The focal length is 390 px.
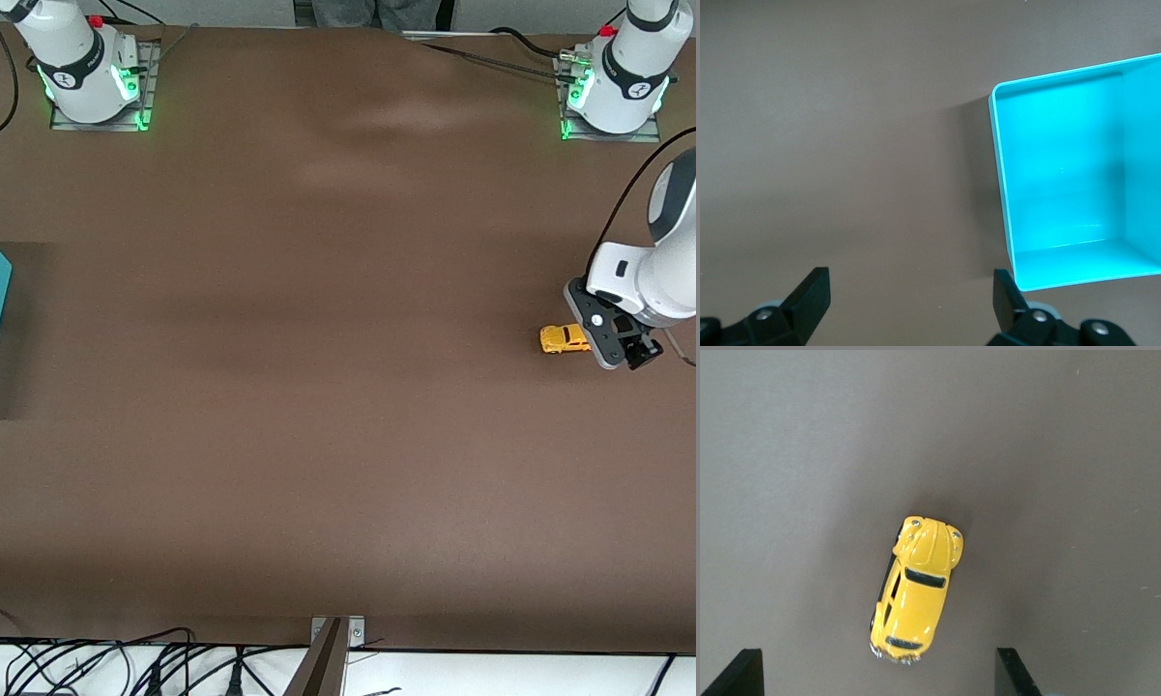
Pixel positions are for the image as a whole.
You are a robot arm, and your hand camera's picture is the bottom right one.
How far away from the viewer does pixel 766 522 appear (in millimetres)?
280

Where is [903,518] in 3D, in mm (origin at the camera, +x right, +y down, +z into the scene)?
(-20, -3, 297)

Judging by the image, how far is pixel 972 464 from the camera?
11.77 inches

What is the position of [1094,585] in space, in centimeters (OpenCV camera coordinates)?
(13.3, 5.0, 33.1)

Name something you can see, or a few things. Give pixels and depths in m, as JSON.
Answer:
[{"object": "car", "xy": [917, 589], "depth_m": 0.274}]

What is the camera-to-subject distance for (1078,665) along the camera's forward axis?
0.34 metres

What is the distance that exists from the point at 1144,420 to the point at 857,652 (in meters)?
0.29

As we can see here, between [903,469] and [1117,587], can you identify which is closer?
[903,469]

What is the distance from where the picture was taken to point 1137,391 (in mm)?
311

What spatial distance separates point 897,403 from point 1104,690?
294 mm

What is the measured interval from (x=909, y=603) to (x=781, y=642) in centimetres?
10.7

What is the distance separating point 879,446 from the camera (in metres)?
0.28

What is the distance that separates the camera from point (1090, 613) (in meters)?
0.34

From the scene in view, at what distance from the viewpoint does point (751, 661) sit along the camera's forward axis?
0.456 ft

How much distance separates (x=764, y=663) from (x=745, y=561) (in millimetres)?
81

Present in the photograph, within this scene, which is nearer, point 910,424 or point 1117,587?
point 910,424

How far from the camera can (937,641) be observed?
0.32 m

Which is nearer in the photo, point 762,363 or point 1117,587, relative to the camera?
point 762,363
